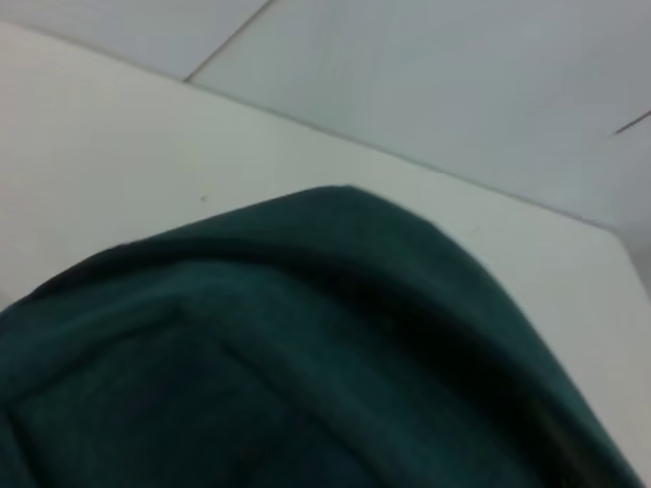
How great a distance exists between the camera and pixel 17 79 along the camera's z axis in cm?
39.1

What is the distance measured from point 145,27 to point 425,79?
197 millimetres

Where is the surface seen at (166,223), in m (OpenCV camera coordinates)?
(-0.077, -0.010, 0.418)

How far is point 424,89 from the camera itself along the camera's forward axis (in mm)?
574

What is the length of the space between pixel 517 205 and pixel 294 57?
0.337m

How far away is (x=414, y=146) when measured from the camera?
25.18 inches

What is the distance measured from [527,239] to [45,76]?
46.8cm

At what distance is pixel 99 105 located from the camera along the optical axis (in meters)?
0.425

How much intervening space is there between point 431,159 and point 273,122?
0.548 ft

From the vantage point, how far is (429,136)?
24.91 inches

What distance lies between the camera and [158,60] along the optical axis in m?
0.466

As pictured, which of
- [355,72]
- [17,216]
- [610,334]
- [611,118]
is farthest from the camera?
[610,334]

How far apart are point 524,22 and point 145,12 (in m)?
0.234

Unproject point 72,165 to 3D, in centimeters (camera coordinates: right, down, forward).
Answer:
(-11.4, -3.5, 39.0)

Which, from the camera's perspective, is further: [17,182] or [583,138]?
[583,138]

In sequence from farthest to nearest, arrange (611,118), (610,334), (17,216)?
1. (610,334)
2. (611,118)
3. (17,216)

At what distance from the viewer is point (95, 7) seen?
1.377 ft

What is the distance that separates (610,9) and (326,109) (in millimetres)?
183

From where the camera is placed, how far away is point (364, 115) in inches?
22.87

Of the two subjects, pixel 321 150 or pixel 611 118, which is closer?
pixel 321 150

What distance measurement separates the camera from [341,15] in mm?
482

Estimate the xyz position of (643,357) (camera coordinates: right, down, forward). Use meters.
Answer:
(0.293, 0.105, 0.822)

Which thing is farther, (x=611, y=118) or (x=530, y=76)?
(x=611, y=118)
